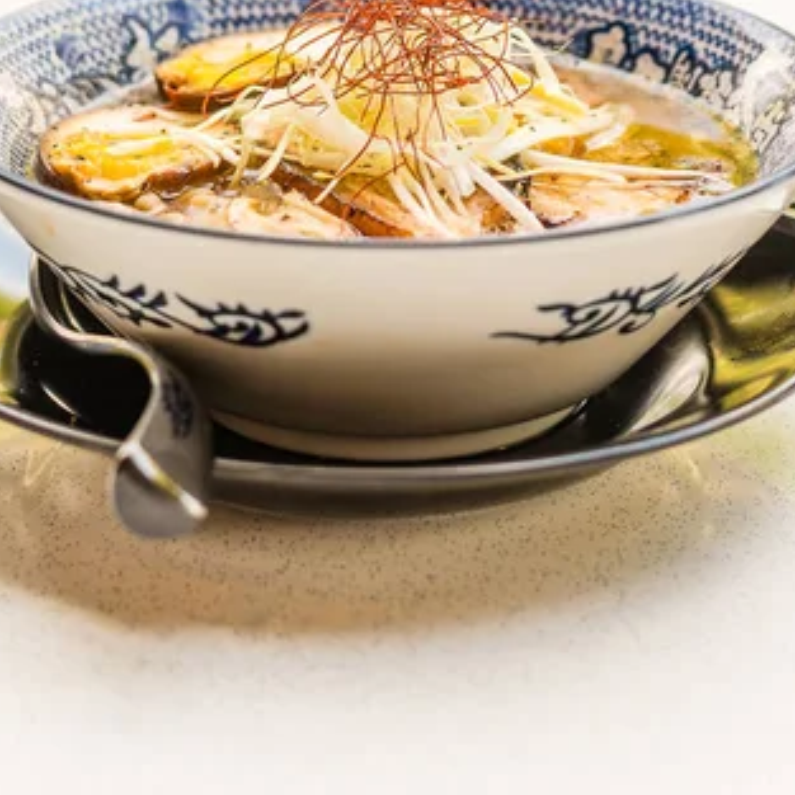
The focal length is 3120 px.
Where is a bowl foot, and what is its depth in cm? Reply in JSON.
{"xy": [394, 443], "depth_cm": 73.4}
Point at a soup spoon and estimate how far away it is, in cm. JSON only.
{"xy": [156, 435], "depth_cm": 66.6}
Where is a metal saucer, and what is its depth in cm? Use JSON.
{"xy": [615, 427], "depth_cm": 75.2}
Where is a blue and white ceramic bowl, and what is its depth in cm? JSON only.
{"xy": [389, 295], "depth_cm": 68.9}
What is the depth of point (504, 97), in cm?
79.2
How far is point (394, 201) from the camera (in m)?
0.75
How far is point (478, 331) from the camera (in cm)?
70.1
